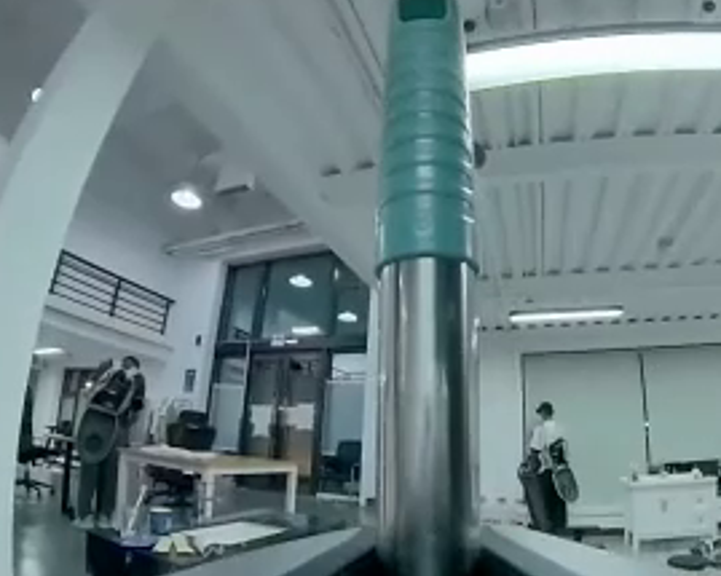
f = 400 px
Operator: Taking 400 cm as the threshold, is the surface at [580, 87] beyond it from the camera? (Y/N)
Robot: N.
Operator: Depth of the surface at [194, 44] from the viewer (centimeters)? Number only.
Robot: 156.4
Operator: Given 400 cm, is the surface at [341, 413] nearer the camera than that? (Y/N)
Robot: N.
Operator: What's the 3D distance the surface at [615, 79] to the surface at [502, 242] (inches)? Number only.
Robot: 68.3
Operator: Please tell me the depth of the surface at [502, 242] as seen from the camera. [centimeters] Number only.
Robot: 321.9
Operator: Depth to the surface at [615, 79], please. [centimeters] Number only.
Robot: 160.9
